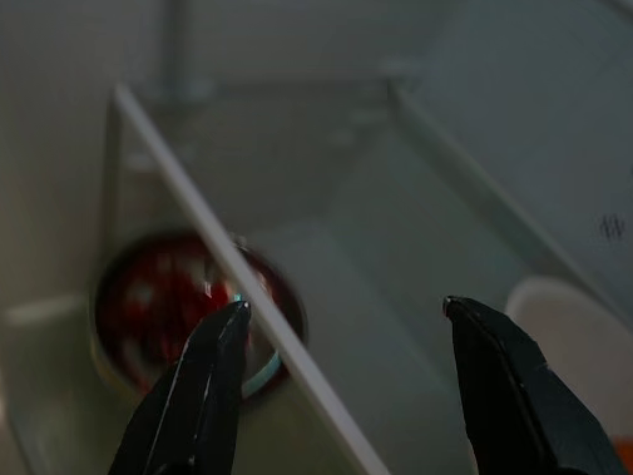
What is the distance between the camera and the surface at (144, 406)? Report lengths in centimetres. ~7.6 centimetres
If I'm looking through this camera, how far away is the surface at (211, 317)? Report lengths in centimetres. ~9.8 centimetres
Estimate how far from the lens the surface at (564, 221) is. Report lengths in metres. ~0.401 metres
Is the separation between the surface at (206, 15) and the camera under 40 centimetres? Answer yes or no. yes
